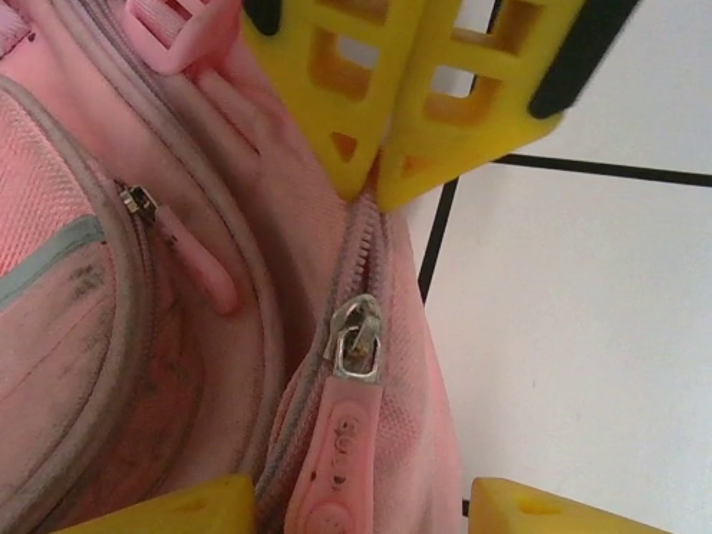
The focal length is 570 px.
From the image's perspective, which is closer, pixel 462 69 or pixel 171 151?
pixel 462 69

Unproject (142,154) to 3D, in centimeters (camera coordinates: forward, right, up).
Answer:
(15.2, -5.7, 3.0)

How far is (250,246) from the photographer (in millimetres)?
140

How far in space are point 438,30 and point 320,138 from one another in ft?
0.089

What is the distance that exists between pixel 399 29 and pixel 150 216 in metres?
0.083

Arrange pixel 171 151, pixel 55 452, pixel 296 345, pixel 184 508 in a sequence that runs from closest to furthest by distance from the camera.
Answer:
pixel 184 508 → pixel 55 452 → pixel 296 345 → pixel 171 151

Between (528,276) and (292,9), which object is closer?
(292,9)

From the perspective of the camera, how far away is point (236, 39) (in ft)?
0.558

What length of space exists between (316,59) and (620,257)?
0.102 metres

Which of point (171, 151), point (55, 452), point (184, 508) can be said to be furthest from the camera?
point (171, 151)

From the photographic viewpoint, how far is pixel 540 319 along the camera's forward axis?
0.150m

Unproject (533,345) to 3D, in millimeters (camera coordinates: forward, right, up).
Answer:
(148, 46, -21)

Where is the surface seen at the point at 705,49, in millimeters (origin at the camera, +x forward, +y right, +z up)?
(170, 103, 64)

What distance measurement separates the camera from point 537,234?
0.524ft

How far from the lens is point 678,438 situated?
13.1 cm

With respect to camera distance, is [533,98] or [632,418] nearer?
[533,98]

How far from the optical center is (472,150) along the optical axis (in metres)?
0.095

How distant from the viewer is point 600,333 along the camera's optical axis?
145mm

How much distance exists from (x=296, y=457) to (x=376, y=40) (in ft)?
0.210

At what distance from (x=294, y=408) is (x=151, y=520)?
0.027m

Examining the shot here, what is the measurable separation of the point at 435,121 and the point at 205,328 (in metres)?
0.073

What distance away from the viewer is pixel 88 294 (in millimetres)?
119

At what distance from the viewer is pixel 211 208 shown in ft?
0.478
